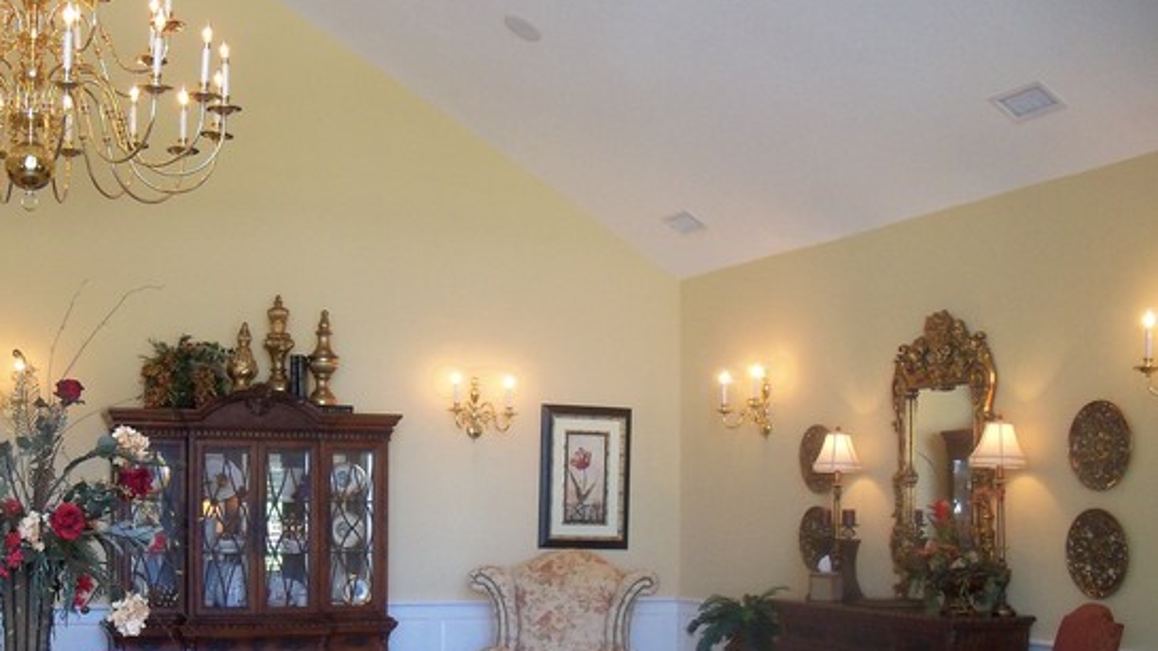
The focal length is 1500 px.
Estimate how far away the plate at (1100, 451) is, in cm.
641.2
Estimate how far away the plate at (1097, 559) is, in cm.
654.1
